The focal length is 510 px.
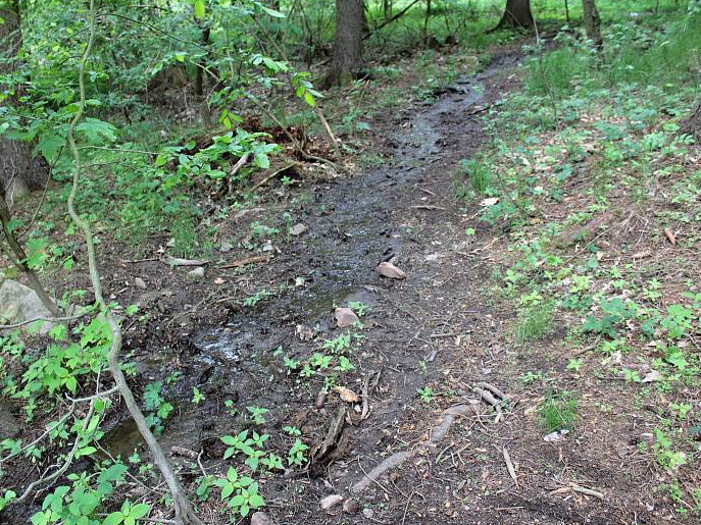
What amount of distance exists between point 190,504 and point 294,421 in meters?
0.90

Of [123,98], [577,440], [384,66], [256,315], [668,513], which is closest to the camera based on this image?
[668,513]

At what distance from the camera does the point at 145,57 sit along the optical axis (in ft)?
24.5

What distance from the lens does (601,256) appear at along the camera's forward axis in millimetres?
4265

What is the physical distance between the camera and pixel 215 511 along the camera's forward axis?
2.80m

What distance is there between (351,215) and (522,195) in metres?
1.99

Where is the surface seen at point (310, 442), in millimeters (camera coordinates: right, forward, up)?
(-253, 3184, -1138)

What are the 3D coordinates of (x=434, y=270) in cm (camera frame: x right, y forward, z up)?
(80, 491, -8)

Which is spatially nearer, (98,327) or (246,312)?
(98,327)

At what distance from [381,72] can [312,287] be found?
7.60m

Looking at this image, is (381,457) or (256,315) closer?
(381,457)

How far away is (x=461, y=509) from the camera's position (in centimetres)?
268

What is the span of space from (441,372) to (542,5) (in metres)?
16.9

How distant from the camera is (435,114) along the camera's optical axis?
9002 millimetres

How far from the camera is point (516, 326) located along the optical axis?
3886 millimetres

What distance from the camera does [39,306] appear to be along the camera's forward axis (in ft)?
15.5

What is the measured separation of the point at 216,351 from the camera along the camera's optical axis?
4.27 meters

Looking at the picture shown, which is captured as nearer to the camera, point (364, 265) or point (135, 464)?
point (135, 464)

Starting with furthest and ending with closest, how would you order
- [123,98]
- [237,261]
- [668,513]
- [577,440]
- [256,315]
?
[123,98], [237,261], [256,315], [577,440], [668,513]

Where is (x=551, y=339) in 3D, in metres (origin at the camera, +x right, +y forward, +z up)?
(1.44, 3.68, -0.56)

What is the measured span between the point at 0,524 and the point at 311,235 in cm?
389

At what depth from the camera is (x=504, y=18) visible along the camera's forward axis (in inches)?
560

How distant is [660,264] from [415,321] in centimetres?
191
